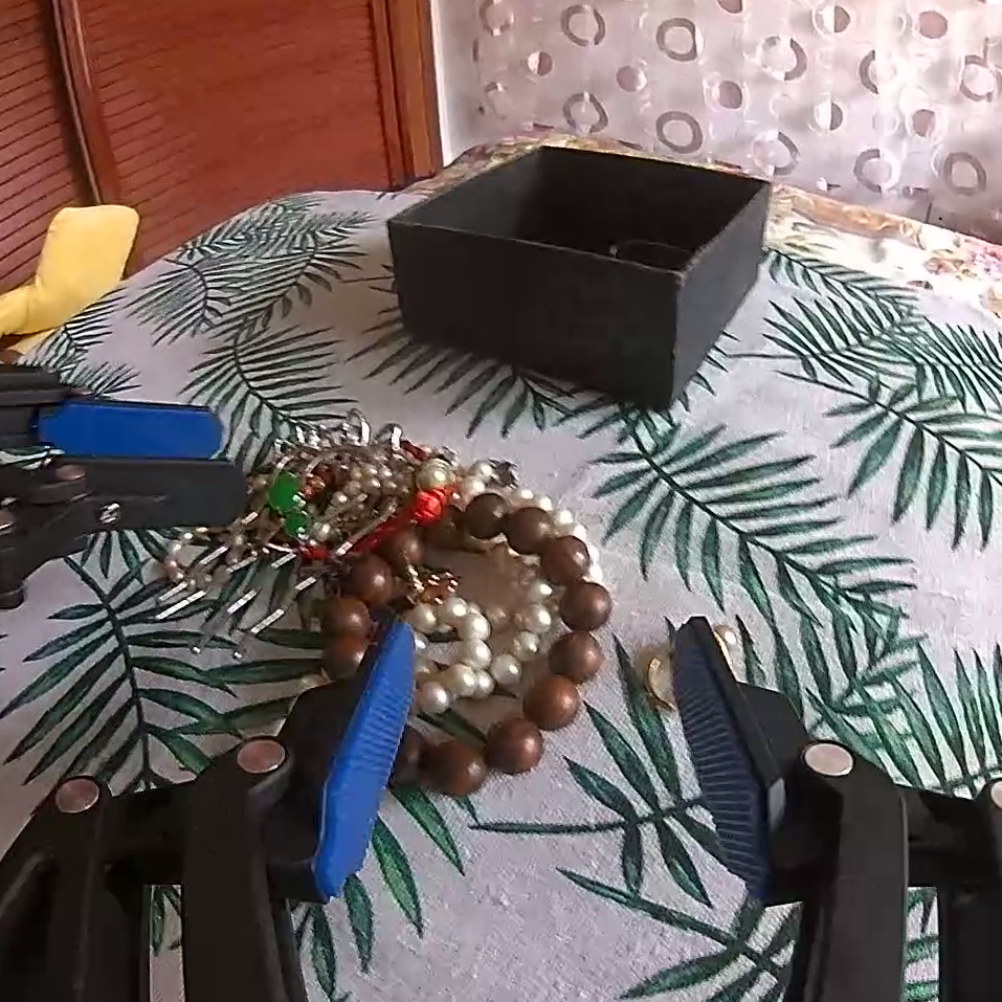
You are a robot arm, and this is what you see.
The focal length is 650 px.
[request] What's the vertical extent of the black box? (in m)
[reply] Around 0.057 metres
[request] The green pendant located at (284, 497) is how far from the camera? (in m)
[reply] Around 0.189 metres
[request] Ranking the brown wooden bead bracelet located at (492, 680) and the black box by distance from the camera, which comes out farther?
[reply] The black box
